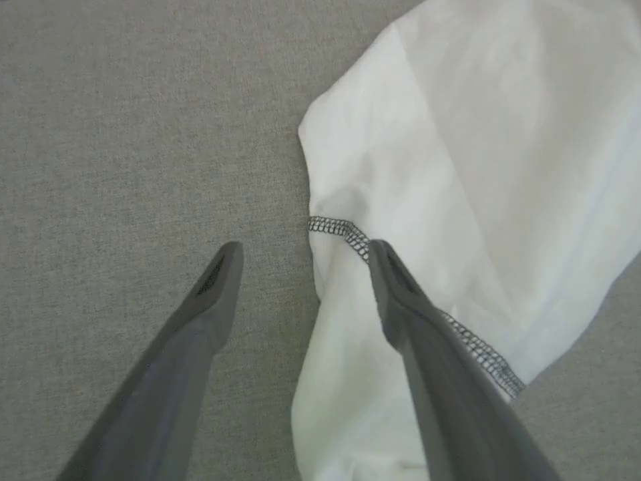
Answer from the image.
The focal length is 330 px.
(1) What distance separates point [562, 396] from the camera? Answer in centimeters.
Solution: ~17.5 centimeters.
(2) Point [56, 21] vs point [216, 461], which is nearer the lens?
Solution: Point [216, 461].
(3) From where this photo was taken, how far away is point [124, 142]? Answer in centimeters.
Solution: ~17.5 centimeters.
(4) From the camera, how far is point [539, 393]? Answer in centimeters.
Solution: ~17.4 centimeters.
